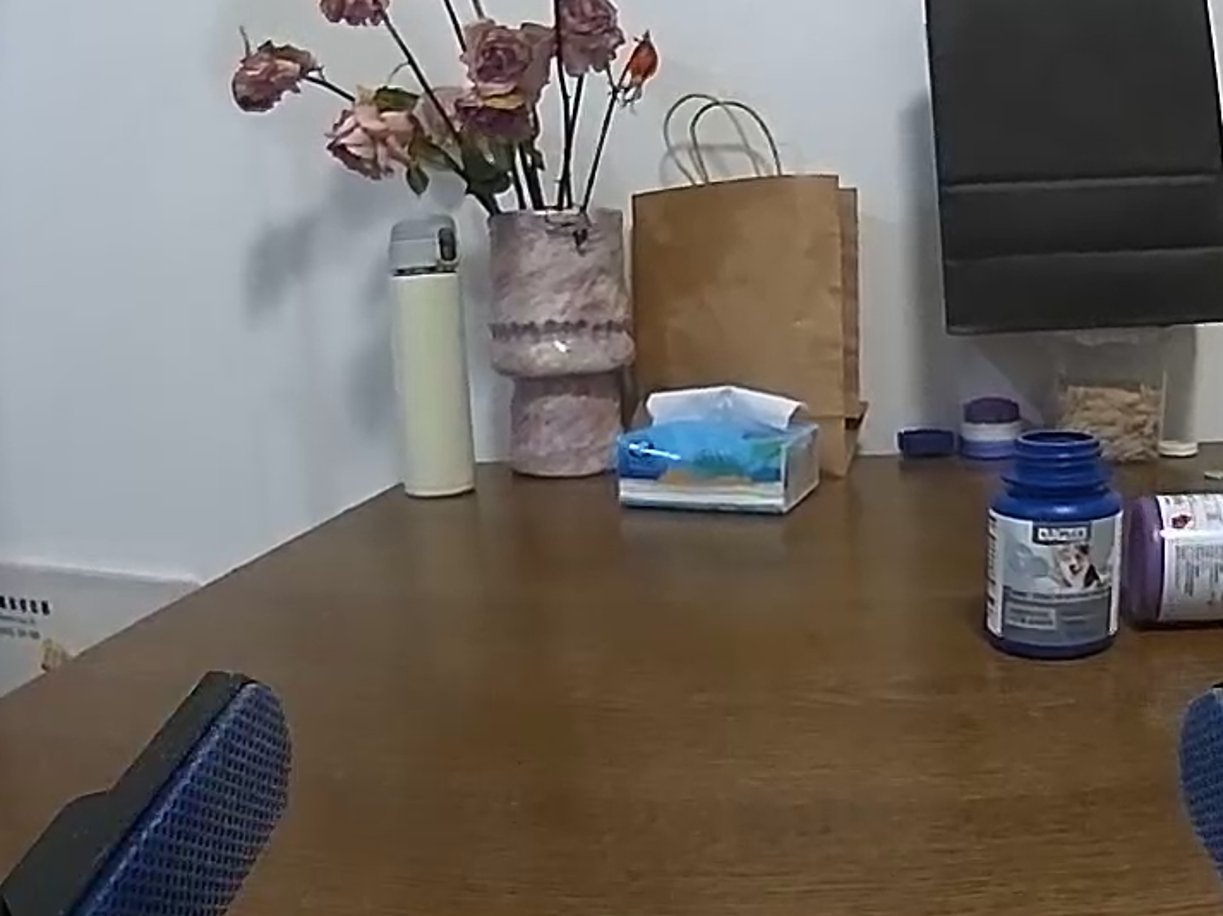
Looking at the picture, would you say the tissue box @ <704, 448> is left or right of the blue bottle? Format: JSON
=> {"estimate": "left"}
Going by the image alone, is the black bag @ <1076, 107> on the right or the left of the tissue box @ <704, 448>? Format: JSON
=> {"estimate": "right"}
quick depth q: does the blue bottle need to go farther from the cam or closer to the cam to get to the black bag @ <1076, 107>? Format: JSON
=> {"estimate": "farther"}
Regarding the picture, is the black bag @ <1076, 107> down or up from the blue bottle? Format: JSON
=> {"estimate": "up"}
If the robot picked up the tissue box @ <704, 448> and carried it over to the black bag @ <1076, 107>, would it move up or down in the image? Format: JSON
=> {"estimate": "up"}
